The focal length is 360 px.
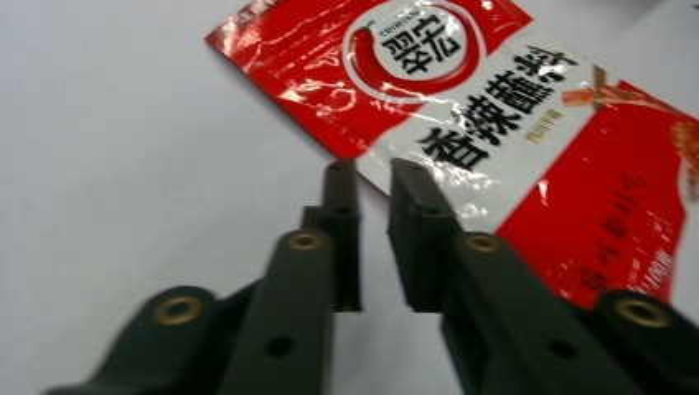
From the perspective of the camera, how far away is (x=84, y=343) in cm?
10.9

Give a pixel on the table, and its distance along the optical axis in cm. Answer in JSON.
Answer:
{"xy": [124, 165], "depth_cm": 13.9}

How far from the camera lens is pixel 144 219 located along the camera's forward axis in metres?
0.130

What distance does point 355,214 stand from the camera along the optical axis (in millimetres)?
83

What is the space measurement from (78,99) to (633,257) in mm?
236

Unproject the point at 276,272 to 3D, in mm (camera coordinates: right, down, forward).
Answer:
(-14, 14, 68)

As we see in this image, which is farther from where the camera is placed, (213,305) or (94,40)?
(94,40)

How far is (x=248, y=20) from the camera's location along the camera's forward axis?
183mm

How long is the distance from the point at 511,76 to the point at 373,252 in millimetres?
118

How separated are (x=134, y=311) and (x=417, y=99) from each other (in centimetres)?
14.0

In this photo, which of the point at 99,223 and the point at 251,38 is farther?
the point at 251,38

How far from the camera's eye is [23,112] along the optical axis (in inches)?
5.65

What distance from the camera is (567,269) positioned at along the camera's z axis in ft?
0.442

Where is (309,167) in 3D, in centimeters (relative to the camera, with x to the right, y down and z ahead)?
(-1.7, -1.3, 15.0)

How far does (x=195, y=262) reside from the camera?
12.5 cm

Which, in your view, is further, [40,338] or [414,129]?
[414,129]

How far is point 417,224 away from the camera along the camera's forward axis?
0.082m

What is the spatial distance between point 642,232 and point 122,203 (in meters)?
0.204

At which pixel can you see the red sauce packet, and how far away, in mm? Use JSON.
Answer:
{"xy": [526, 124], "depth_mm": 163}
